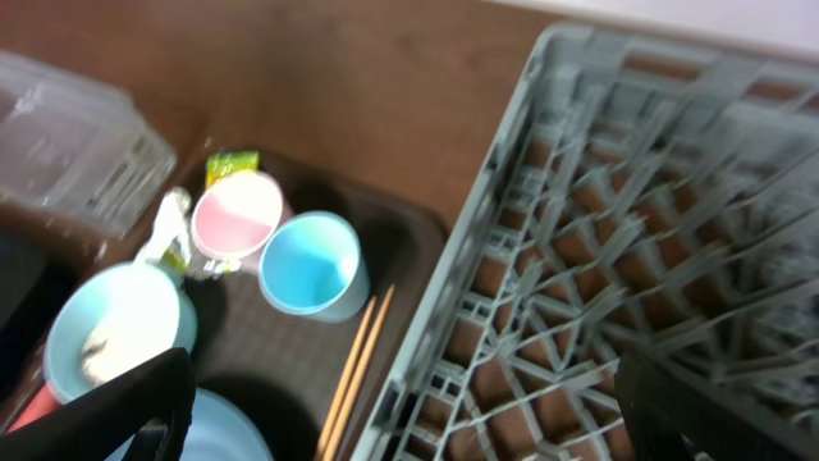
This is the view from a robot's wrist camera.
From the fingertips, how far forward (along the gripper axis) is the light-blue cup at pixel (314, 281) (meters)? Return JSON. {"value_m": 0.242}
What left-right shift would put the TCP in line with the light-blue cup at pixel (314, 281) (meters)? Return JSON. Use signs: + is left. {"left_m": 0.082}
